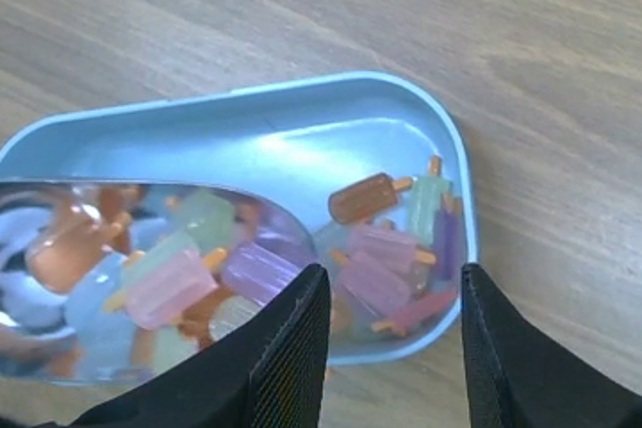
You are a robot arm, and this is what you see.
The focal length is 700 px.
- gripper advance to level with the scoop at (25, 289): 2.4 cm.
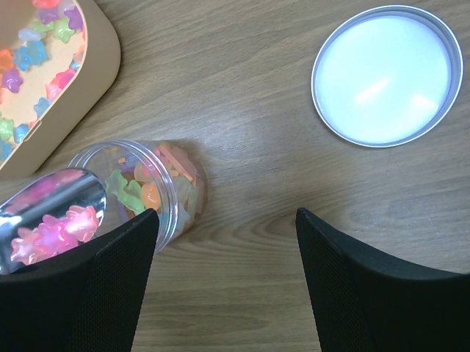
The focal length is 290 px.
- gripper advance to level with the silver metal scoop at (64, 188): 1.6 cm.
